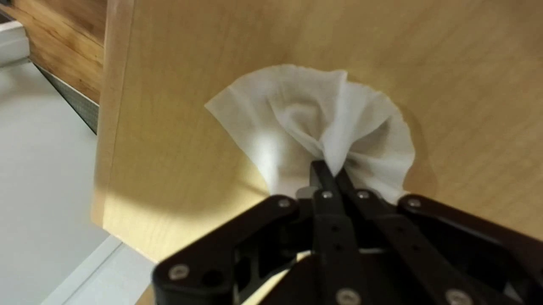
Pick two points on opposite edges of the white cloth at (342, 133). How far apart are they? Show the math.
True span: about 10.0 cm
Edge pixels: (221, 124), (411, 139)
Span in pixels = sqrt((411 - 221)^2 + (139 - 124)^2) = 191 px
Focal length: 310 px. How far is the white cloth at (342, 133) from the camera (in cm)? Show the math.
Distance = focal length * true span / span in pixels = 310 * 10.0 / 191 = 16.2 cm
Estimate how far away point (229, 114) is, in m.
0.173
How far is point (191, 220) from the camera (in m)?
0.258
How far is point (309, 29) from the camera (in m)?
0.134
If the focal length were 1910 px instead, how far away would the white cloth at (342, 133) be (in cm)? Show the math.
Distance = focal length * true span / span in pixels = 1910 * 10.0 / 191 = 100.0 cm
